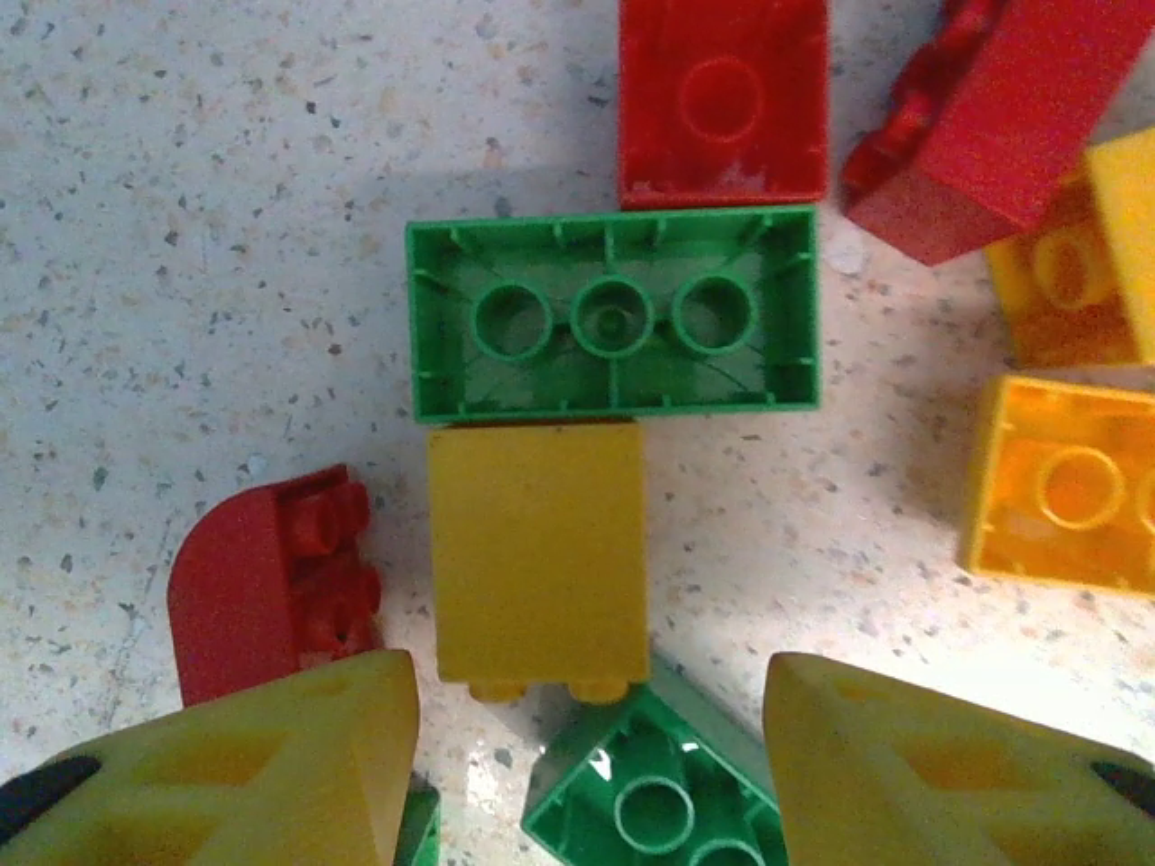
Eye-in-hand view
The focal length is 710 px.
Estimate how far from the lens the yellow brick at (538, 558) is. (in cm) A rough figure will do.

The depth is 10cm.

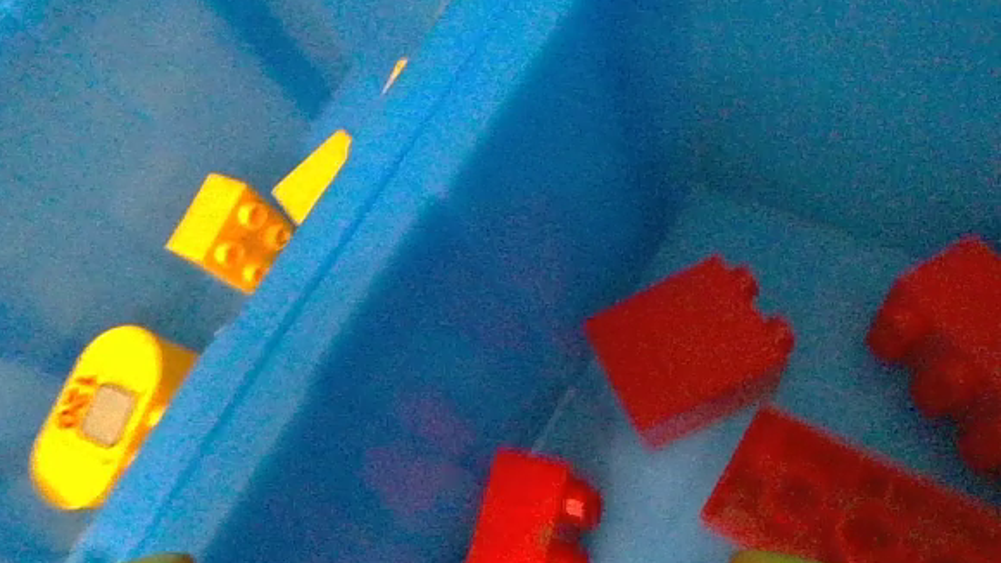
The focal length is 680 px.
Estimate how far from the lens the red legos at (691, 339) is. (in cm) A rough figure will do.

The depth is 17cm.

